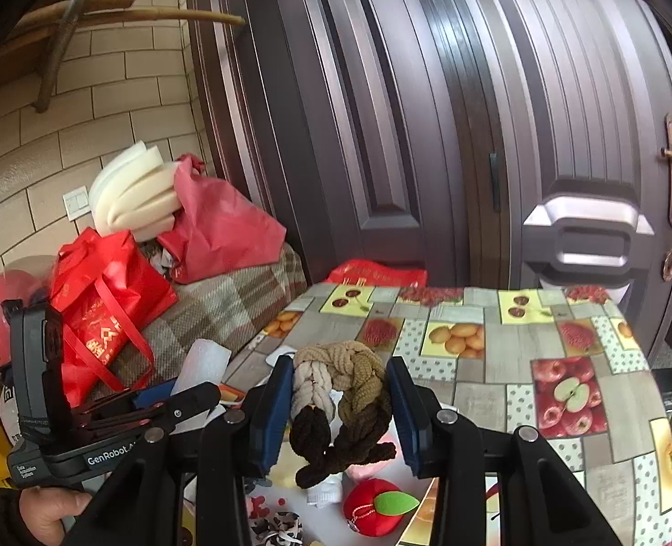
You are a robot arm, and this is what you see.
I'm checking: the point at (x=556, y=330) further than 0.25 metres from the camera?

Yes.

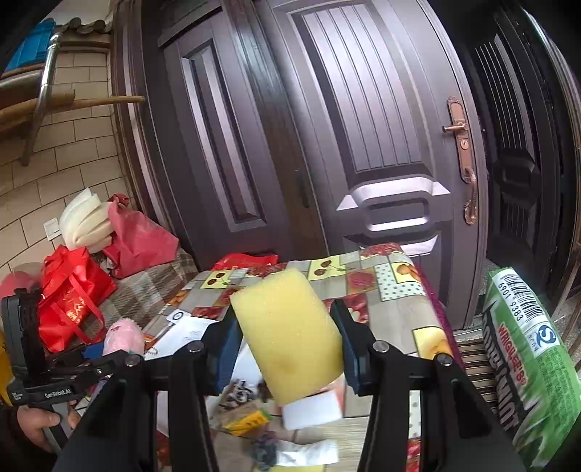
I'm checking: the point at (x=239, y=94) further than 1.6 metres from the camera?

No.

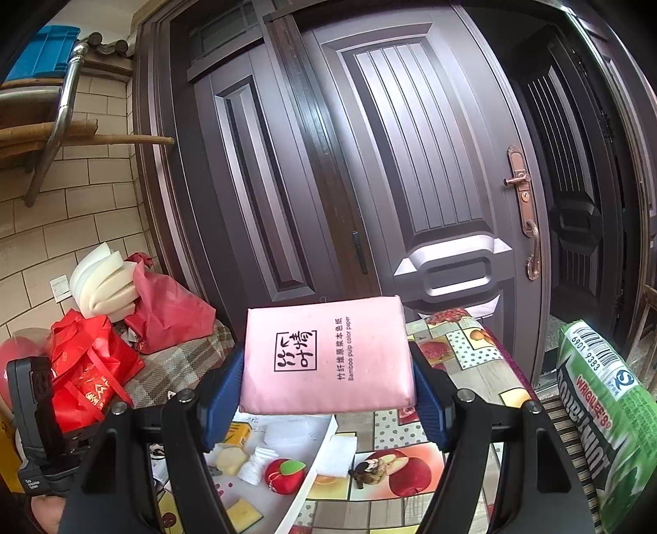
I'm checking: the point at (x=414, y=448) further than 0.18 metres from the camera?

Yes.

